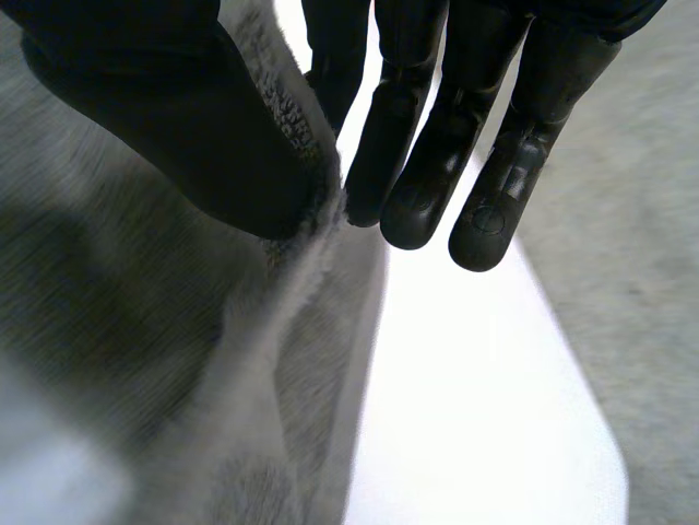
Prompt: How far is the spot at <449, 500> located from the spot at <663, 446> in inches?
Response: About 18.5 in, straight-line.

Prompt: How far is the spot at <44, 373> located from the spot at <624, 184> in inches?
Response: About 24.2 in, straight-line.

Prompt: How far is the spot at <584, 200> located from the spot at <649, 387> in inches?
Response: About 10.5 in, straight-line.

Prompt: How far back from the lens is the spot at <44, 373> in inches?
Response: Depth: 6.0 in.

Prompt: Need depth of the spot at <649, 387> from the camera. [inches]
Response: Roughly 22.5 in from the viewpoint.

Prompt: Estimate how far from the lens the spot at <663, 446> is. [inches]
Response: 22.7 in from the camera.

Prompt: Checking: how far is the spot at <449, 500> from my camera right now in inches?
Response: 11.4 in from the camera.

